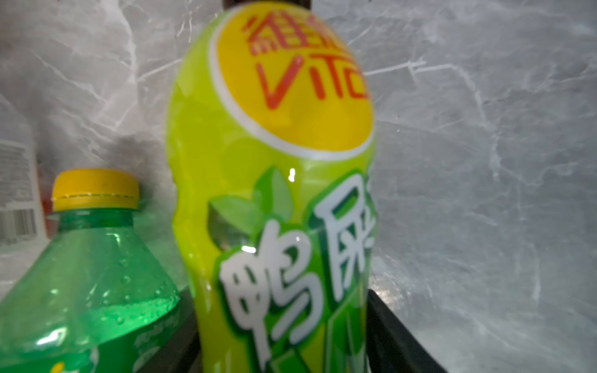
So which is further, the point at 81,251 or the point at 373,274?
the point at 373,274

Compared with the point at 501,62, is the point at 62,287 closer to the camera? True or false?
true

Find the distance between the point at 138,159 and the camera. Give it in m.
0.116 metres

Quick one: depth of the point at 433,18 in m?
0.109 metres

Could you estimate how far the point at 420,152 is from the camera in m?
0.109 metres

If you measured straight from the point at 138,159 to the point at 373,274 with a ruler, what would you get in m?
0.140 metres

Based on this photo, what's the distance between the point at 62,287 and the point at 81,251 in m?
0.013 metres

